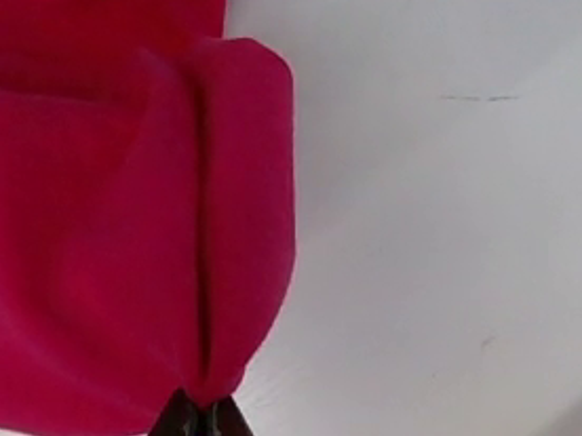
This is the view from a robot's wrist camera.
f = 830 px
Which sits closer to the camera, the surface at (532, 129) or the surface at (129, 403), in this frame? surface at (129, 403)
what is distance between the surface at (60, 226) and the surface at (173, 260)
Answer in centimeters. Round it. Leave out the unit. 5
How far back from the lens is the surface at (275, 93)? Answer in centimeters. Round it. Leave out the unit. 20
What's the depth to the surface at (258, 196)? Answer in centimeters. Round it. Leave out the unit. 17
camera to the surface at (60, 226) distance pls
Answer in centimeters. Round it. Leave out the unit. 20
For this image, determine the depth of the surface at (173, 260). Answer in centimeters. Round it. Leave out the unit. 17
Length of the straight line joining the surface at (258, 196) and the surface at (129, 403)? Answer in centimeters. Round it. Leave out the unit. 5
